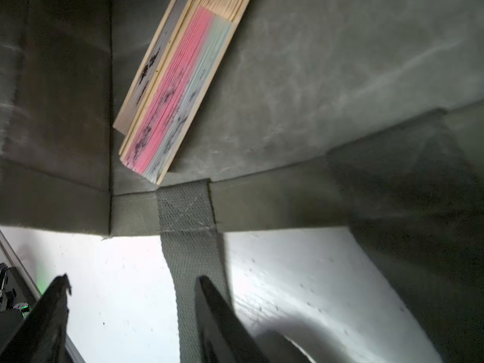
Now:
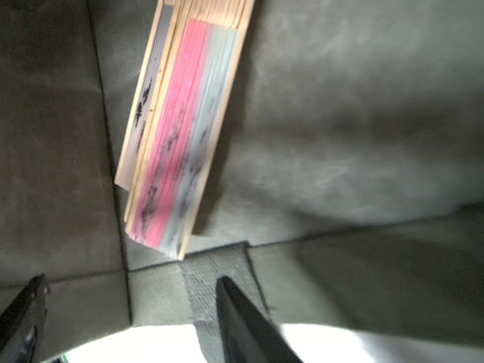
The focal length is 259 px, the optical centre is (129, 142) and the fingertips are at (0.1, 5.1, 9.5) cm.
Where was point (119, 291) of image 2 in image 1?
[105, 207]
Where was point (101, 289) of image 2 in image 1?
[94, 199]
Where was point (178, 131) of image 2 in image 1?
[175, 88]
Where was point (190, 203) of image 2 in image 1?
[173, 144]
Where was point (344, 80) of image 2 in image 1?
[291, 71]
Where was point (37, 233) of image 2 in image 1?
[58, 141]
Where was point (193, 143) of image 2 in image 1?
[184, 100]
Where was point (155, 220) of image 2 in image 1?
[145, 152]
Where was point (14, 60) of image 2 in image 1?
[45, 3]
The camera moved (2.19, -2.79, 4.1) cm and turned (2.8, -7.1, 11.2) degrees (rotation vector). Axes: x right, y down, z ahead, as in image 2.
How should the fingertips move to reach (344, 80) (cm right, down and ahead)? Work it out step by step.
In image 1: (291, 71)
Lens distortion: small, but non-square pixels can throw off triangulation
Depth ≈ 9.3 cm
Right of the camera = (x − centre x) × depth ÷ focal length = (344 − 129) × 9.3 ÷ 259 = 7.7 cm
Down from the camera = (y − centre y) × depth ÷ focal length = (80 − 142) × 9.3 ÷ 259 = -2.2 cm
Offset = (right, down, depth) − fingertips = (7.7, -2.2, 9.3) − (0.1, 5.1, 9.5) = (7.6, -7.3, -0.2) cm
Between the fingers? no
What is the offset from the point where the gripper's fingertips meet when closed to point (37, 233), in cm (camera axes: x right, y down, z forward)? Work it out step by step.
In image 1: (58, 141)
Lens distortion: small, but non-square pixels can throw off triangulation
Depth ≈ 13.3 cm
Right of the camera ≈ -4.7 cm
Down from the camera ≈ 4.4 cm
Offset = (right, down, depth) − fingertips = (-4.7, 4.4, 13.3) − (0.1, 5.1, 9.5) = (-4.8, -0.7, 3.8) cm
Between the fingers? no
